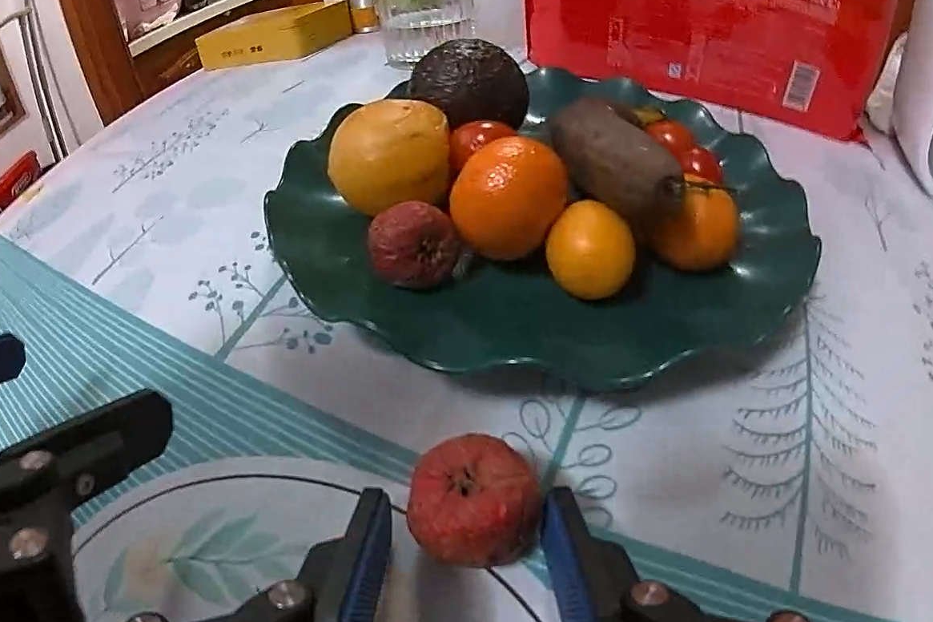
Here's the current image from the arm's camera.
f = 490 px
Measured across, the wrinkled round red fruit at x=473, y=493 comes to 31 millimetres.
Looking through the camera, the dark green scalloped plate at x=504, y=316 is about 162 millimetres away.
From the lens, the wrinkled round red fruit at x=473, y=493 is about 106 millimetres away.
